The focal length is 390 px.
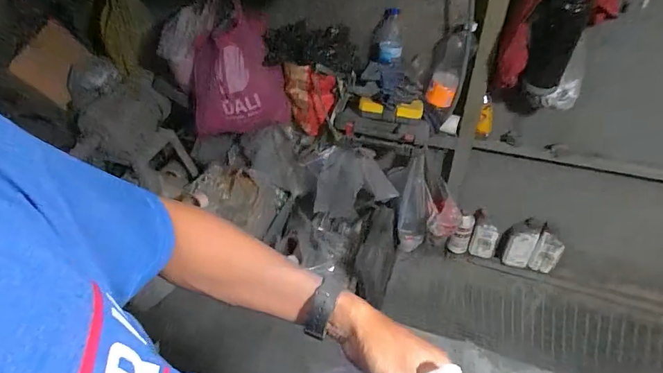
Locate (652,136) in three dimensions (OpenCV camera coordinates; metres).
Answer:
(0.933, -0.144, 1.139)

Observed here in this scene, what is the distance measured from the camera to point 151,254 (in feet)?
1.190

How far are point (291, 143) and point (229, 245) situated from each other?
3.230 feet

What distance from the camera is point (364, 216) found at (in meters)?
1.490

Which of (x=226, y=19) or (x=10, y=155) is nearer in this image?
(x=10, y=155)

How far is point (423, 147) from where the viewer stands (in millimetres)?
1165

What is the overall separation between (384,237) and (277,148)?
524mm

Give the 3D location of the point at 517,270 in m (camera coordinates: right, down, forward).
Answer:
(0.717, 0.323, 1.518)

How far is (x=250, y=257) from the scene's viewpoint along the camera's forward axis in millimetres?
416

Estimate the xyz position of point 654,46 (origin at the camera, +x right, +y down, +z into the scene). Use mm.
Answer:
(831, -361, 1011)

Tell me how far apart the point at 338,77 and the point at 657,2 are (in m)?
0.801

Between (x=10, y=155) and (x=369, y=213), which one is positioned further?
(x=369, y=213)

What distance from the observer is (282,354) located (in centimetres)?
130.8

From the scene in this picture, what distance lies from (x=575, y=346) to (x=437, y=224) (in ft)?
2.090

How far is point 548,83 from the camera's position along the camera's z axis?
103.4cm

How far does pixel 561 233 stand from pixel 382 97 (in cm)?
88.2

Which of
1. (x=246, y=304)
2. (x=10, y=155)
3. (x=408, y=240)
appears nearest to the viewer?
(x=10, y=155)

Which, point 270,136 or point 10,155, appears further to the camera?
point 270,136

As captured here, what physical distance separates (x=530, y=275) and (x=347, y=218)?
728mm

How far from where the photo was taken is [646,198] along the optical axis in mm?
1249

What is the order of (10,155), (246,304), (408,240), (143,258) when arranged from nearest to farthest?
(10,155) < (143,258) < (246,304) < (408,240)

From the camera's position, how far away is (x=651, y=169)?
117.4 cm

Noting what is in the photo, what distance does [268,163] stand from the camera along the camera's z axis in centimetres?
146.7
